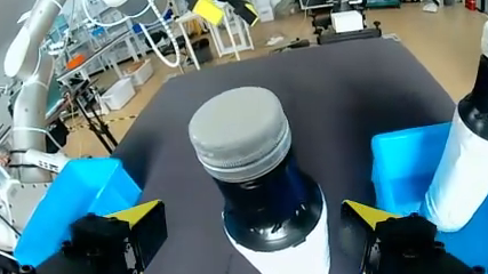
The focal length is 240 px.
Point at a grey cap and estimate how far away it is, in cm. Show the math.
Pixel: (239, 133)
Edges: (197, 153), (285, 115)
Size in the image = sqrt((285 - 197)^2 + (153 - 115)^2) = 96 px
Actual size ≈ 3.7 cm
Distance = focal length * actual size / size in the image = 240 * 3.7 / 96 = 9.2 cm
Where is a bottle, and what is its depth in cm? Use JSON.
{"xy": [274, 210], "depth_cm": 10.9}
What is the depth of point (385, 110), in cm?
35.8
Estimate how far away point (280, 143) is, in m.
0.09
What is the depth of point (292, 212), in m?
0.11
